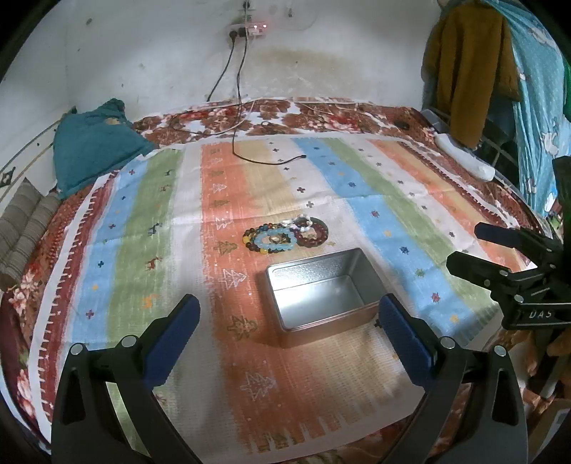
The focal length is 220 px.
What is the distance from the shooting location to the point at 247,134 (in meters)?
0.752

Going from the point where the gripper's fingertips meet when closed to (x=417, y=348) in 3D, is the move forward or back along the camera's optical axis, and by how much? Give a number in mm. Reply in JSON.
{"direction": "back", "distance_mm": 65}

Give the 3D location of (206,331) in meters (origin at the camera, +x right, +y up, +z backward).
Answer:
(-0.110, -0.127, -0.256)

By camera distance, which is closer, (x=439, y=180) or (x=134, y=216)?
(x=134, y=216)

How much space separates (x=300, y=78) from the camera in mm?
895

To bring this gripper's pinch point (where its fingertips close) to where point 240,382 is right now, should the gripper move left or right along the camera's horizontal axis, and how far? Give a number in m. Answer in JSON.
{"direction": "left", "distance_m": 0.058}

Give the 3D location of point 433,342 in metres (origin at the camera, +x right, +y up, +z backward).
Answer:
(0.055, -0.041, -0.063)

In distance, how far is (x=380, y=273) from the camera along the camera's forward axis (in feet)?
1.157

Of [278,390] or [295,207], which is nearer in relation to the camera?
[278,390]

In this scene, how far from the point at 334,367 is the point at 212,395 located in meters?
0.155

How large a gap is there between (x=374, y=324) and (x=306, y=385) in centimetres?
13.3

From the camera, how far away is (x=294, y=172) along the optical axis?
1.866 ft

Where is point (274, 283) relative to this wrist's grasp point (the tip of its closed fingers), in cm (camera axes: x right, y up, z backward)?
(-2.0, -3.3, -17.1)

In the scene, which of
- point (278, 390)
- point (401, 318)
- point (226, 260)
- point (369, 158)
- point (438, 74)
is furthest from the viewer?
point (438, 74)

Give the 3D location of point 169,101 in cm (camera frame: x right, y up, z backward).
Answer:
(-57.6, 64.3, -79.7)

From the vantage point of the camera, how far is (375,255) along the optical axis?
1.259 feet

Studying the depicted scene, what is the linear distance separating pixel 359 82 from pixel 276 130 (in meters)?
0.648

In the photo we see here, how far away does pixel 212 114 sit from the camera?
833 millimetres

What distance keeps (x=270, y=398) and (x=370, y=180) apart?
56.8 cm

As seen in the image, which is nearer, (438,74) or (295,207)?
(295,207)

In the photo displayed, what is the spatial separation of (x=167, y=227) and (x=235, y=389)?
320mm

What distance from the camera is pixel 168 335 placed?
0.242ft

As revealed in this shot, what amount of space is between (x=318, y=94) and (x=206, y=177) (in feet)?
2.726

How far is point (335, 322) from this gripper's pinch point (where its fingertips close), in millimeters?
136

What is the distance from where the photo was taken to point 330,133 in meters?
0.826

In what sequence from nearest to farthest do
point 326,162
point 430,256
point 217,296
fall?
point 217,296 < point 430,256 < point 326,162

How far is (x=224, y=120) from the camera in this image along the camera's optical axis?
80.3 cm
